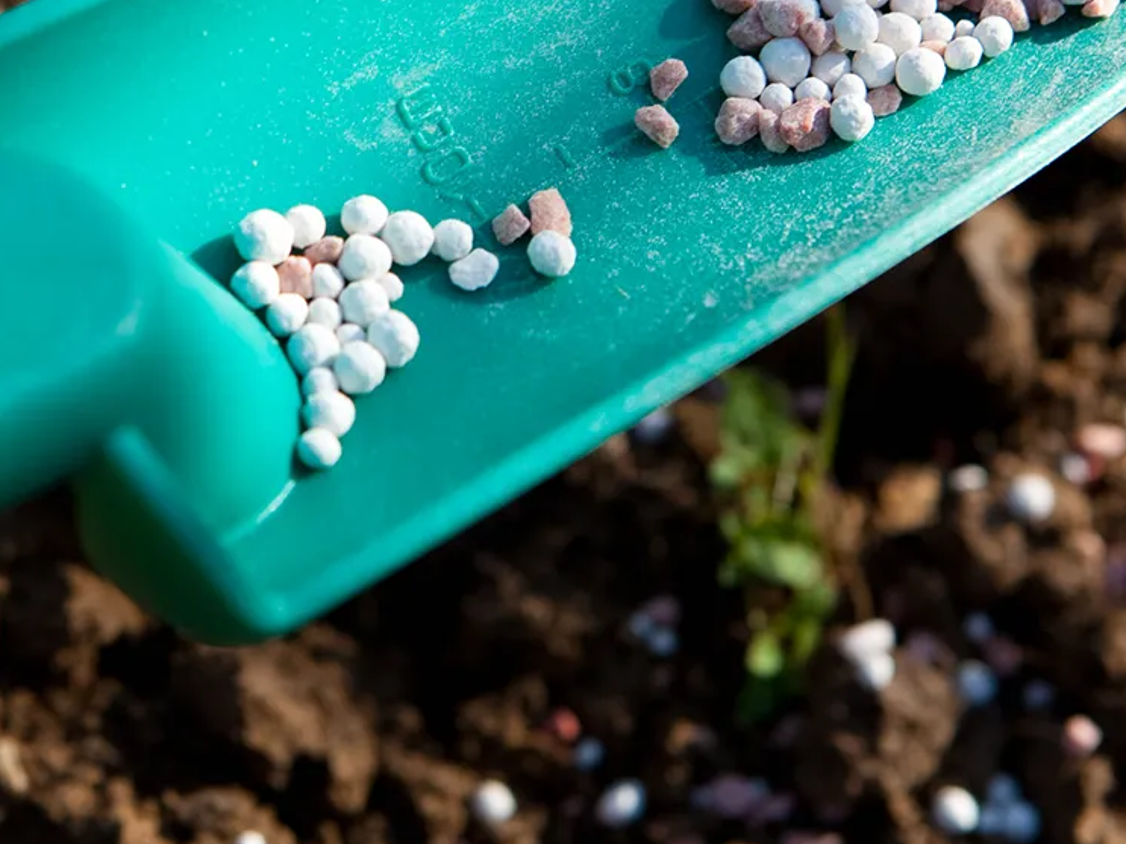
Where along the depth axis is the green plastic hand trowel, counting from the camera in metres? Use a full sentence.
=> From the viewpoint of this photo, the green plastic hand trowel is 0.348 m away.
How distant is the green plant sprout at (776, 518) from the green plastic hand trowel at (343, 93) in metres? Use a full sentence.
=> From the green plastic hand trowel at (343, 93) to the green plant sprout at (776, 518) it is 0.077 m.
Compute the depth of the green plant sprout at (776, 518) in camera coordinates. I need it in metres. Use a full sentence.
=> The estimated depth of the green plant sprout at (776, 518) from the camera is 0.373 m.
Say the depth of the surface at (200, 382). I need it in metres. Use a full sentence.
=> In camera coordinates, the surface at (200, 382) has a depth of 0.318 m.
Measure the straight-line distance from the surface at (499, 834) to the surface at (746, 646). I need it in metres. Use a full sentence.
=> A straight line from the surface at (499, 834) to the surface at (746, 646) would be 0.038 m long.
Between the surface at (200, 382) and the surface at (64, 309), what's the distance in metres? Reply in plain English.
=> Straight-line distance, the surface at (200, 382) to the surface at (64, 309): 0.018 m.
